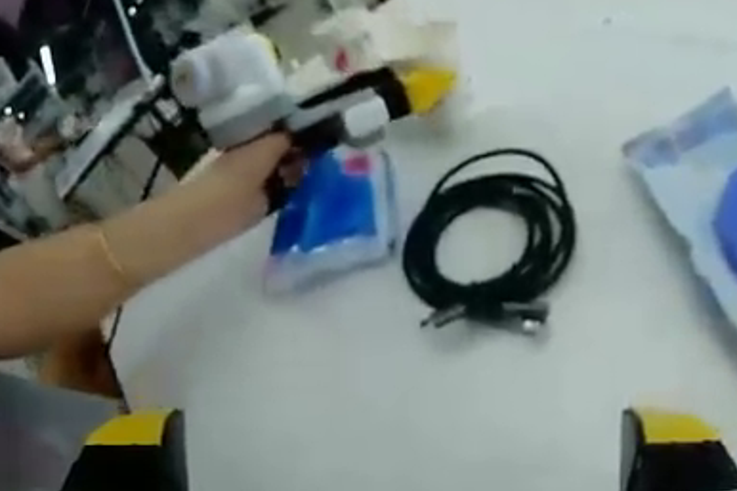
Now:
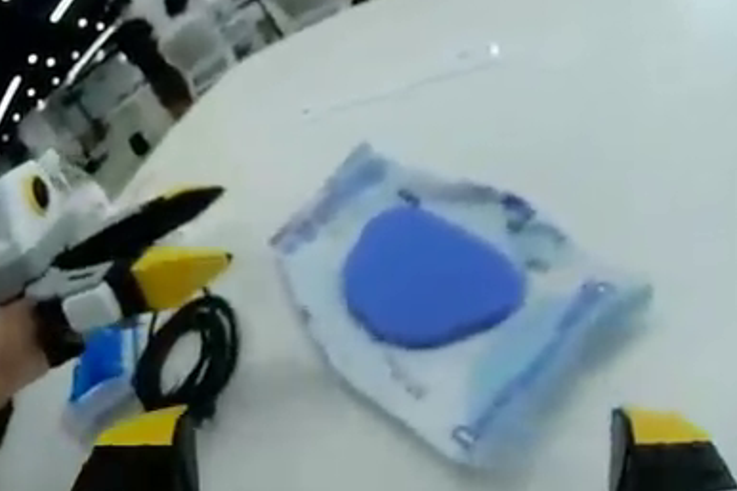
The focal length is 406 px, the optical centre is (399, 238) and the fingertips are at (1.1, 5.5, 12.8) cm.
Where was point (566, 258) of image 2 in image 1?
out of view
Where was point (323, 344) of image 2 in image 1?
[707, 281]
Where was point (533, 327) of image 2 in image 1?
out of view
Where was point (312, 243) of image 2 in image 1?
[674, 167]
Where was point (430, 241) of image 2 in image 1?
out of view
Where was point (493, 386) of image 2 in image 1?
out of view
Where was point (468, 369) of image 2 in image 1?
out of view
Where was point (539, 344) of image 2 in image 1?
out of view
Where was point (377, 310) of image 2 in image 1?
out of view
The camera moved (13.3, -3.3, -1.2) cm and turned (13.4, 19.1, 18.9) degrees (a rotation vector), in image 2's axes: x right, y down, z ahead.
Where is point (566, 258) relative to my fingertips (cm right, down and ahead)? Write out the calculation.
Match in image 1: out of view, so can't triangulate
Estimated depth ≈ 17.8 cm
Right of the camera ≈ 7.7 cm
Down from the camera ≈ 0.9 cm
From the fingertips = (right, down, depth) - fingertips = (7.7, 0.9, 17.8) - (1.1, 5.5, 12.8) = (6.6, -4.6, 5.0) cm
Is that point where the fingertips would close? no
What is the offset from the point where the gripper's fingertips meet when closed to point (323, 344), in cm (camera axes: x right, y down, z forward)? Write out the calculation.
Match in image 1: (707, 281)
Lens distortion: too large to triangulate
Estimated depth ≈ 19.6 cm
Right of the camera ≈ -3.8 cm
Down from the camera ≈ 5.3 cm
From the fingertips = (right, down, depth) - fingertips = (-3.8, 5.3, 19.6) - (1.1, 5.5, 12.8) = (-4.9, -0.2, 6.8) cm
Is that point where the fingertips would close? no
